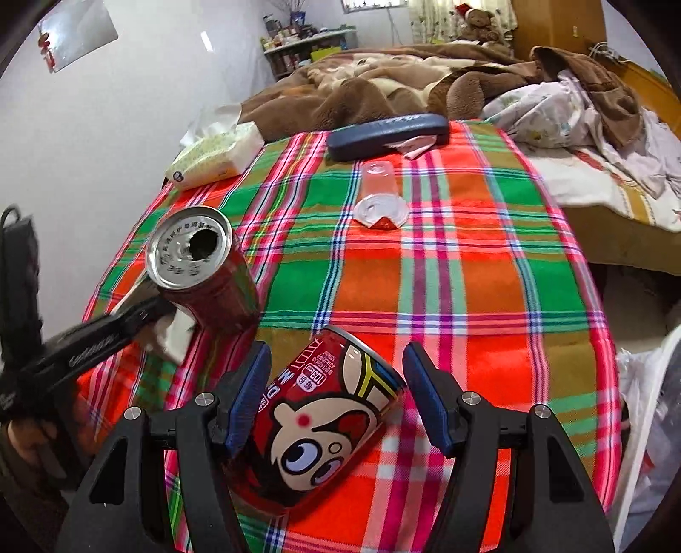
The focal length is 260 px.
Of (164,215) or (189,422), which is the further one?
(164,215)

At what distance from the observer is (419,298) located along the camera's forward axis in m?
0.154

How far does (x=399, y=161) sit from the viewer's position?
243 millimetres

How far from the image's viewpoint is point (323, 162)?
0.894 ft

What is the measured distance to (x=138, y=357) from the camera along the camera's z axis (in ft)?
0.596

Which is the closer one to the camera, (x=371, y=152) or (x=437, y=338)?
(x=437, y=338)

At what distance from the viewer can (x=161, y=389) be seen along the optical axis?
0.159 m

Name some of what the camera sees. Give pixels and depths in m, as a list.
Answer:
- tissue pack (212, 159): 0.294 m
- plaid-sheeted bed (468, 277): 0.153 m
- dark case (387, 134): 0.244 m

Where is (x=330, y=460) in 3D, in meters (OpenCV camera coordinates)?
(-0.001, 0.071, 0.088)

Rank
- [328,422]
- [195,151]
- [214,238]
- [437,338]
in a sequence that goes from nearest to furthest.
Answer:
[328,422] → [214,238] → [437,338] → [195,151]

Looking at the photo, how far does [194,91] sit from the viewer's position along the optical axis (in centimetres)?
103.5

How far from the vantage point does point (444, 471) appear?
9.6cm

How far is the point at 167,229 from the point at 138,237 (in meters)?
0.286

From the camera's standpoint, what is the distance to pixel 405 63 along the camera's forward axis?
0.517 meters

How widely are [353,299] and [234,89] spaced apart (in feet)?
6.139

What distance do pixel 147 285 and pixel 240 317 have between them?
79 millimetres

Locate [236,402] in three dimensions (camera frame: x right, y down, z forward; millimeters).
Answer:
(-31, 39, 74)

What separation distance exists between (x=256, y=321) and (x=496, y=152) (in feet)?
0.962
